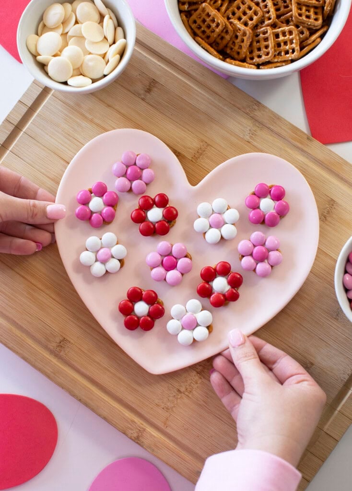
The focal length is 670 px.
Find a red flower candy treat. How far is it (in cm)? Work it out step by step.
Position in the image: (219, 284)
Endpoints: (213, 306), (226, 261)
Span in the image = sqrt((226 - 213)**2 + (306 - 261)**2) = 47 px
Real span ~ 4.0 cm
Depth = focal length * real span / span in the image = 670 * 4.0 / 47 = 57.0 cm
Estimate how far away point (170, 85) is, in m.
0.584
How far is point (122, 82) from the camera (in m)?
0.585
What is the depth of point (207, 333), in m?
0.564
